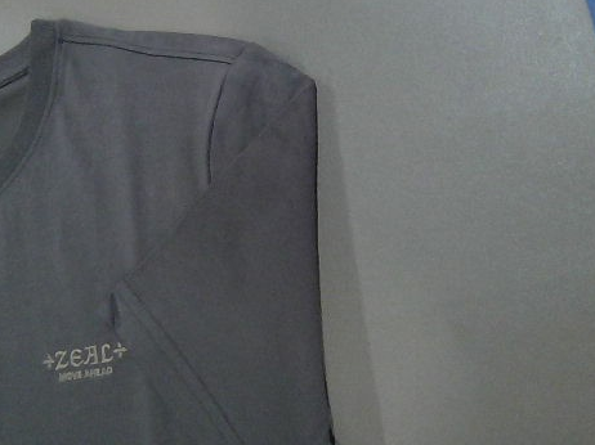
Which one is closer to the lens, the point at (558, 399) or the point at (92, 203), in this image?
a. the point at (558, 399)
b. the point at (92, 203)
a
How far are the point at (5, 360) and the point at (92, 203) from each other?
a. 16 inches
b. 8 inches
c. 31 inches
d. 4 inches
d
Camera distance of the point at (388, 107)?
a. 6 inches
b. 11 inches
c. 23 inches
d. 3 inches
b
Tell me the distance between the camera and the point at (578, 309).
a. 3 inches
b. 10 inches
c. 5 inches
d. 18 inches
b
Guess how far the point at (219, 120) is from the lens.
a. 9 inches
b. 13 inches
b
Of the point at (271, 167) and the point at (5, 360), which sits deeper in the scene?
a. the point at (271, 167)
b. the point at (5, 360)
b
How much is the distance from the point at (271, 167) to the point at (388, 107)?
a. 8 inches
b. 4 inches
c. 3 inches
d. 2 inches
c
